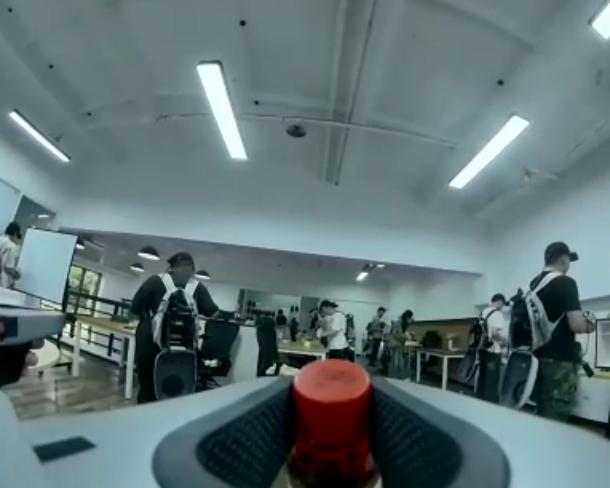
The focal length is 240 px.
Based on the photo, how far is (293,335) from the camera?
4757 millimetres

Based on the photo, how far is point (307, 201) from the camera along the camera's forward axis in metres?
3.792

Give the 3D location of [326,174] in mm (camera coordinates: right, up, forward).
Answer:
(323, 1090, 3710)

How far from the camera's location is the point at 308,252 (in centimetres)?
355.4

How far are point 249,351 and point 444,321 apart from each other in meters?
4.426

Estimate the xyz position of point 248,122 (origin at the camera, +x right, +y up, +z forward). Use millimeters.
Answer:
(-781, 1635, 3089)

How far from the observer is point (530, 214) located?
2.567 m

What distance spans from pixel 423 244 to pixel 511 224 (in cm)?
146.9

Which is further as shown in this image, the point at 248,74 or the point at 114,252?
the point at 114,252

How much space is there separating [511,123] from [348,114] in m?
1.671

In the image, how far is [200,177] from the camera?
12.991 ft

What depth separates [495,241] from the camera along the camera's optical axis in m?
3.311

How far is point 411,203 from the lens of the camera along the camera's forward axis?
3760 mm

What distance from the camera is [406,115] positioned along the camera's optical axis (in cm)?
246.1

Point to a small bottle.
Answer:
(332, 456)

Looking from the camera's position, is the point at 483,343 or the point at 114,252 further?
the point at 114,252

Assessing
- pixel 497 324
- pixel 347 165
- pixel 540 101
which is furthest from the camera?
pixel 347 165

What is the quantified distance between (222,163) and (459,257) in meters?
4.262
